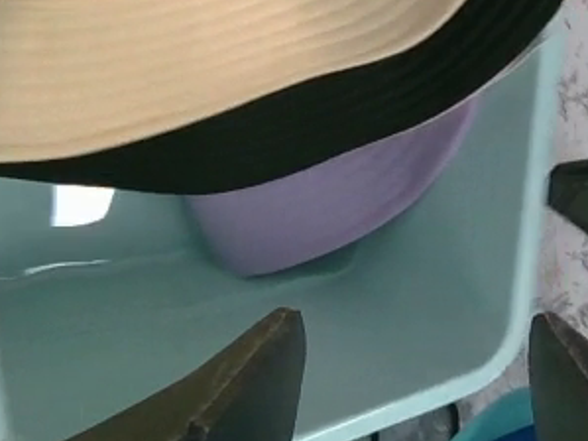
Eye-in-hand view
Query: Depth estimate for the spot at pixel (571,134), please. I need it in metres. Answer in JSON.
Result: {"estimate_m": 0.512}
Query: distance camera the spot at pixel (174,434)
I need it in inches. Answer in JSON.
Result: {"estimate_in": 3.4}
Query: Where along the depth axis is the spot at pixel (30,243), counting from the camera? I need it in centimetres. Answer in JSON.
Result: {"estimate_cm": 35.9}
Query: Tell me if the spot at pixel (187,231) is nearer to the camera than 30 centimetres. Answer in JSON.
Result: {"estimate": false}
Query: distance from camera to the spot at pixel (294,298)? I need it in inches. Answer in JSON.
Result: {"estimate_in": 13.7}
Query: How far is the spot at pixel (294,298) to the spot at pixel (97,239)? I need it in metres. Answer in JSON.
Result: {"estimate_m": 0.096}
